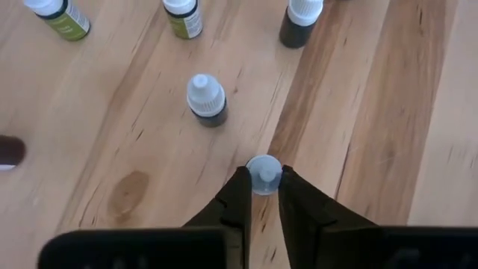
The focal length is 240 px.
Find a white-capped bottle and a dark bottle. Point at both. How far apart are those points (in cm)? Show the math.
White-capped bottle: at (187, 31), depth ≈ 14.3 cm
Dark bottle: at (12, 145), depth ≈ 13.0 cm
Difference across the image ≈ 11.4 cm
Depth difference = 14.3 - 13.0 = 1.3 cm
Straight-line distance = √(difference across the image² + depth difference²) = √(11.4² + 1.3²) = 11.5 cm
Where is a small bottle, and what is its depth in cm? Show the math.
Position in the image: (301, 31)
Edges: (283, 16), (313, 26)
Apparent size = √((313 - 283)² + (26 - 16)²) = 32 px
Physical size ≈ 1.7 cm
Depth = focal length · physical size / apparent size = 240 · 1.7 / 32 = 12.8 cm
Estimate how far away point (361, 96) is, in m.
0.149
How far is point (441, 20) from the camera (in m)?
0.160
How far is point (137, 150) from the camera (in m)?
0.139
